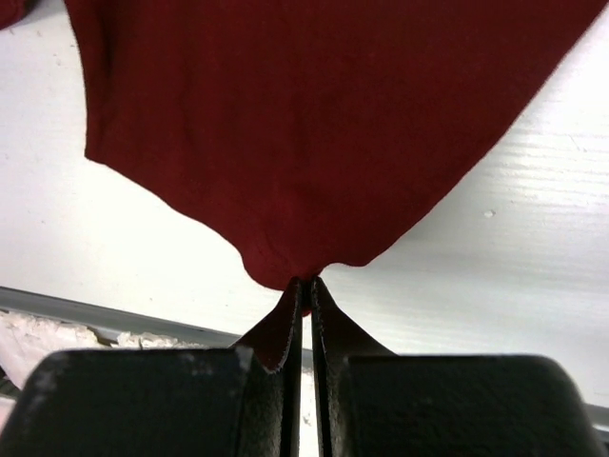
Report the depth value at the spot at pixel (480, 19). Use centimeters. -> approximately 13.0 centimeters
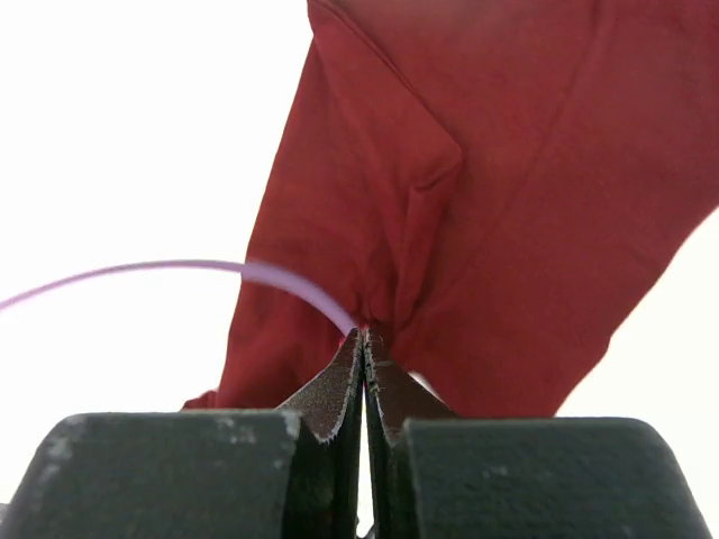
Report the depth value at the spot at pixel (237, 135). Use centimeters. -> approximately 29.7 centimeters
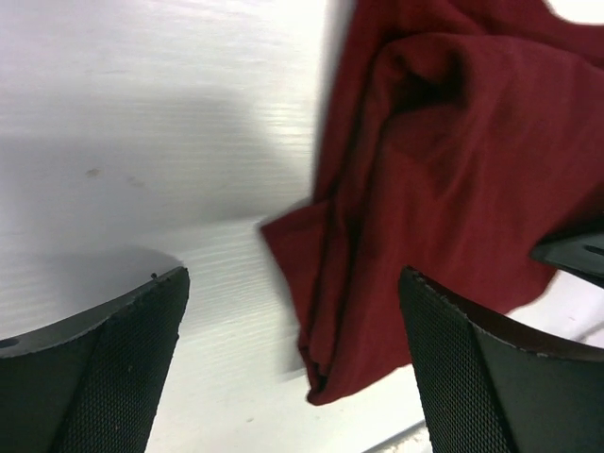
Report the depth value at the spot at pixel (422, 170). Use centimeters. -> approximately 15.2 centimeters
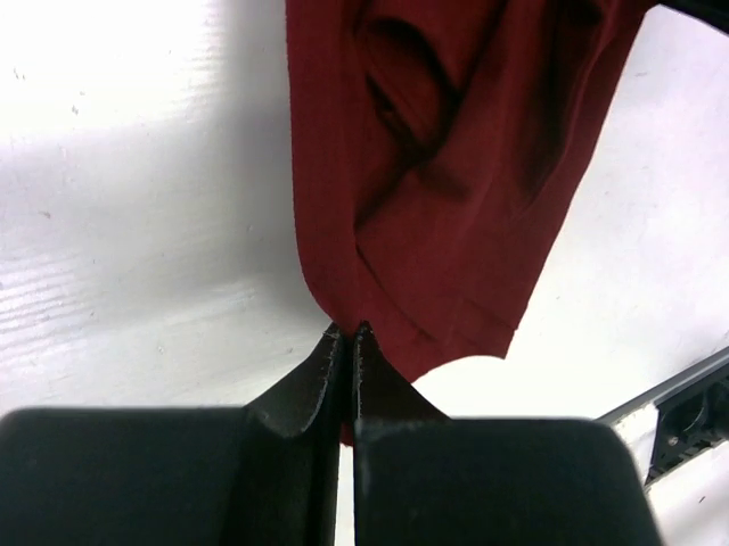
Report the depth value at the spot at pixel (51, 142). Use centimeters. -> approximately 15.9 centimeters
